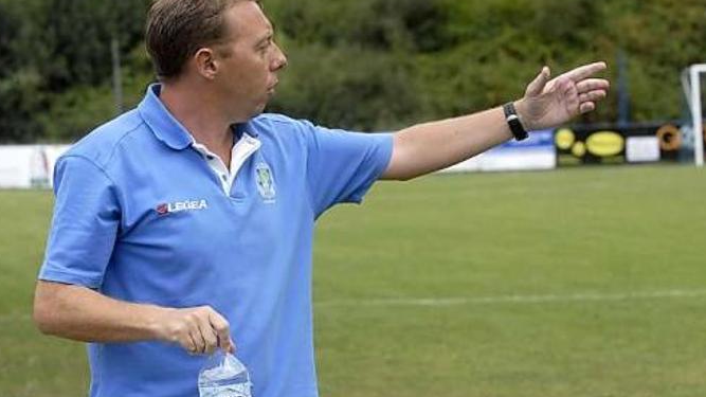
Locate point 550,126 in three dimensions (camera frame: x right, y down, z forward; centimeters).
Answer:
(55, -20, 517)

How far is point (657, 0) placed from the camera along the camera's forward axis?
75108mm

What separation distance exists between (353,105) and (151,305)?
63717mm

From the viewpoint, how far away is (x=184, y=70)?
447cm

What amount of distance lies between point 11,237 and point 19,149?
21406 millimetres

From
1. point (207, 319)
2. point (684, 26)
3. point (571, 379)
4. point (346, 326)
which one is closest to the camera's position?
point (207, 319)

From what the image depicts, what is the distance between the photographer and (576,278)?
19187 mm

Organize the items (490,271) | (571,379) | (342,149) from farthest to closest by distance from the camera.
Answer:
1. (490,271)
2. (571,379)
3. (342,149)

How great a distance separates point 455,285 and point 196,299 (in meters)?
14.7

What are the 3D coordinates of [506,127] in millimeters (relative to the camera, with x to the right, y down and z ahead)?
(422, -195, 5117)

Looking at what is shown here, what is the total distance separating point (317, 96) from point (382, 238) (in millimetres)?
41578

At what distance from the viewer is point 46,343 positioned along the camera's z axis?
588 inches

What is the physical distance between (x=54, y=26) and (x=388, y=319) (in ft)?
191

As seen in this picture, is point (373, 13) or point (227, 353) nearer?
point (227, 353)

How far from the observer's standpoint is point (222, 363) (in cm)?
427

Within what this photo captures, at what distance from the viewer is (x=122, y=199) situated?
4313mm

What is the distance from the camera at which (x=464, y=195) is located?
1438 inches

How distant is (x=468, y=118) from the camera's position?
5183mm

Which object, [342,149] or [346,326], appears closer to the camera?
[342,149]

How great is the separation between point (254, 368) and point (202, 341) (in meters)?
0.36

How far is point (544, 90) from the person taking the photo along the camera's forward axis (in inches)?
201

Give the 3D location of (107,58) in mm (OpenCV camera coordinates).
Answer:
(-9600, -5462, 72696)

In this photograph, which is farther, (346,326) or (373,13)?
(373,13)
